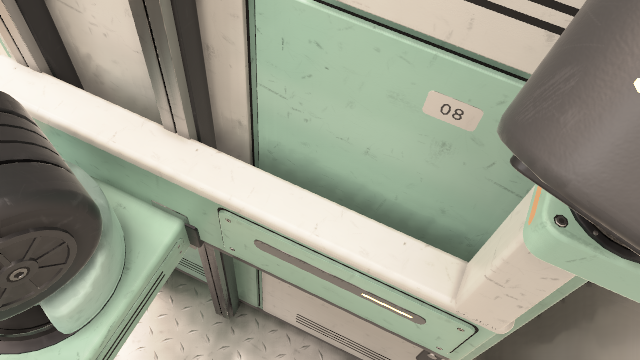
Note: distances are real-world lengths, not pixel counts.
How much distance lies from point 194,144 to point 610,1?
339mm

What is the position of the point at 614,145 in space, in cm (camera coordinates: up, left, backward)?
(0.5, -4.7, -8.2)

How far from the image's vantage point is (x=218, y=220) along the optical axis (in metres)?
0.417

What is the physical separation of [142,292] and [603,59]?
406 millimetres

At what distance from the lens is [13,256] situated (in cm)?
30.0

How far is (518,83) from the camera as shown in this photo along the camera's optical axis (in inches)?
10.43

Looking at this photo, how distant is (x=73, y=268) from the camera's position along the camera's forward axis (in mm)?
353

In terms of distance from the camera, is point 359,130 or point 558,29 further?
point 359,130

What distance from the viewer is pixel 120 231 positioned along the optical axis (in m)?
0.417

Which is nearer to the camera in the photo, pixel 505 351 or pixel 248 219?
pixel 248 219

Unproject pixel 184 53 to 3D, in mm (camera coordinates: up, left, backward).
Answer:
(81, 87, -331)

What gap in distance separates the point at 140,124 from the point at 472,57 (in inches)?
10.08

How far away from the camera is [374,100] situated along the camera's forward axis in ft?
1.050

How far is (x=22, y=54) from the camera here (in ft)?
1.335

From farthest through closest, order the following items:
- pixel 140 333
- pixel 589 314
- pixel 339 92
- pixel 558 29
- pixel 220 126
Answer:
pixel 140 333, pixel 589 314, pixel 220 126, pixel 339 92, pixel 558 29

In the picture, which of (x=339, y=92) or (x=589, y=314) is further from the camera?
(x=589, y=314)

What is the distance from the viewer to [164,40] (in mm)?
312

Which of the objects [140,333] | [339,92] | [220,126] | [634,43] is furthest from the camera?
[140,333]

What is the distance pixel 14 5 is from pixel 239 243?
9.48 inches

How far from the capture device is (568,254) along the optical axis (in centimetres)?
18.9

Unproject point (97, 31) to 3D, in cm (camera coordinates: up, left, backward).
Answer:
(11.3, 16.9, -39.3)

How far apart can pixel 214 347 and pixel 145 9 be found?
615 mm

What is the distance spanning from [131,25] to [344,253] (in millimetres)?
222
